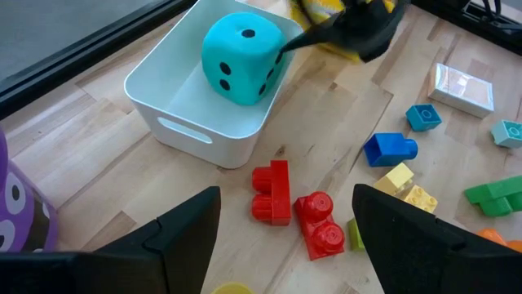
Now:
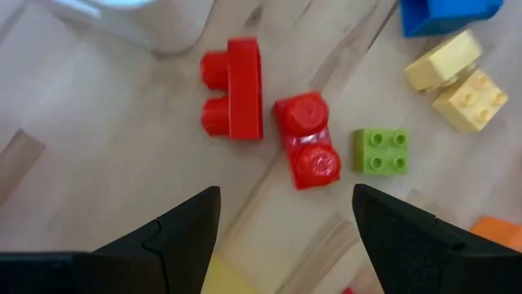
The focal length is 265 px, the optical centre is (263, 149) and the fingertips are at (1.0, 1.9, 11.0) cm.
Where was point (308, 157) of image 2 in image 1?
[322, 231]
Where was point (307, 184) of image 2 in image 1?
[321, 255]
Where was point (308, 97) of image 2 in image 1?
[320, 193]
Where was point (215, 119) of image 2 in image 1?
[261, 207]
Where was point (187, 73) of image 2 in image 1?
[239, 181]
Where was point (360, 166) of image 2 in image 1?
[356, 243]
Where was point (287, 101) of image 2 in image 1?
[306, 197]
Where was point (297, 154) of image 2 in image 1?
[313, 232]
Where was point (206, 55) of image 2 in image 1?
[255, 169]
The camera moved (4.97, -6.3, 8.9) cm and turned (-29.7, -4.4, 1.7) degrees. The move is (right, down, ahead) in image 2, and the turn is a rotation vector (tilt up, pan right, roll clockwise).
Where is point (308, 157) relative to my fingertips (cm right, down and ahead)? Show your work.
In image 1: (322, 231)
Lens distortion: small
With the camera's turn undone = (322, 231) rotated by (29.7, 4.4, -1.7) degrees = (343, 88)
Parallax in y = 88 - 157 = -69 px
Pixels from centre = 88 - 149 = -61 px
Depth = (focal length · move down - pixels from centre · move ahead) / parallax = (265 · (-6.3) - (-61) · 8.9) / (-69) = (-1669.5 - (-542.9)) / (-69) = -1126.6 / (-69) = 16.3 cm
Right of the camera = (x - centre x) · depth / focal length = (308 - 263) · 16.3 / 265 = 2.8 cm
Down from the camera = (y - centre y) · depth / focal length = (157 - 149) · 16.3 / 265 = 0.5 cm
Offset = (right, down, depth) - fingertips = (2.8, 0.5, 16.3) - (1.0, 1.9, 11.0) = (1.8, -1.4, 5.3) cm
Would the fingertips close on that exact spot? no
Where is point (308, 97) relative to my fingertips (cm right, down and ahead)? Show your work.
In image 1: (320, 193)
Lens distortion: small
With the camera's turn undone = (320, 193) rotated by (29.7, 4.4, -1.7) degrees = (345, 48)
Parallax in y = 48 - 97 = -49 px
Pixels from centre = 48 - 149 = -101 px
Depth = (focal length · move down - pixels from centre · move ahead) / parallax = (265 · (-6.3) - (-101) · 8.9) / (-49) = (-1669.5 - (-898.9)) / (-49) = -770.6 / (-49) = 15.7 cm
Right of the camera = (x - centre x) · depth / focal length = (308 - 263) · 15.7 / 265 = 2.7 cm
Down from the camera = (y - centre y) · depth / focal length = (97 - 149) · 15.7 / 265 = -3.1 cm
Offset = (right, down, depth) - fingertips = (2.7, -3.1, 15.7) - (1.0, 1.9, 11.0) = (1.7, -5.0, 4.7) cm
Would the fingertips close on that exact spot? no
